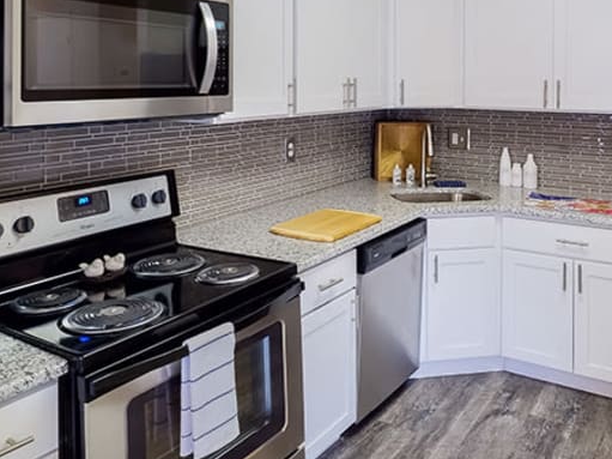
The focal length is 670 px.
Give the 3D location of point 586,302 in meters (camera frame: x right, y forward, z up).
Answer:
(1.31, 3.02, -0.34)

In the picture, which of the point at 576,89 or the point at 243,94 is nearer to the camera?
the point at 243,94

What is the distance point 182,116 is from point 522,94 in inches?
79.7

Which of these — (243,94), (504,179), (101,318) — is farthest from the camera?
(504,179)

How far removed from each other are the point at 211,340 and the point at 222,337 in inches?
1.8

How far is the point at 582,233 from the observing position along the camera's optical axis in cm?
299

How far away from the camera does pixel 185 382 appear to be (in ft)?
5.66

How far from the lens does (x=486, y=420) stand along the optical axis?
9.68 ft

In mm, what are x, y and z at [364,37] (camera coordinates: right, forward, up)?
(297, 3320, 960)

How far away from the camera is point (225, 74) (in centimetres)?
224

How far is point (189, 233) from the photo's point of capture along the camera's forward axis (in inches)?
106

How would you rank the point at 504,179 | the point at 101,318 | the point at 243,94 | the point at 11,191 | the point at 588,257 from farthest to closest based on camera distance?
the point at 504,179 > the point at 588,257 > the point at 243,94 > the point at 11,191 > the point at 101,318

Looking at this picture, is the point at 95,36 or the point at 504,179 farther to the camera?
the point at 504,179

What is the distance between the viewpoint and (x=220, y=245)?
8.23ft

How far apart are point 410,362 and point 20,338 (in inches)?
77.6

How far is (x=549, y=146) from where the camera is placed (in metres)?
3.62

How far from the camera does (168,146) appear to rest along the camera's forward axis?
2623 millimetres

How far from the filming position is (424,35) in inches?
140

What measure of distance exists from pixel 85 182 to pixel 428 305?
1.75 meters

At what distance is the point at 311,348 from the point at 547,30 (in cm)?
207

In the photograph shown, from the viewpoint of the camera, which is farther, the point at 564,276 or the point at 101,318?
the point at 564,276

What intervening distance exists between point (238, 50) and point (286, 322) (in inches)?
40.7

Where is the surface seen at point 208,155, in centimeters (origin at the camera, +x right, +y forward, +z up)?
(-40, 283, 31)
